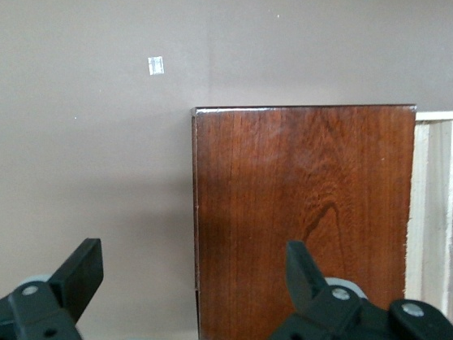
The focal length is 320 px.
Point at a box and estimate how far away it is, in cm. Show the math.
Pixel: (300, 219)
Endpoints: (194, 224), (408, 221)
Size in the image = sqrt((408 - 194)^2 + (224 - 221)^2) = 214 px
Real size ≈ 25.7 cm
Depth = focal length * real size / size in the image = 320 * 25.7 / 214 = 38.4 cm
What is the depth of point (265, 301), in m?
0.38
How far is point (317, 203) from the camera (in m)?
0.37
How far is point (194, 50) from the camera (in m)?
0.54
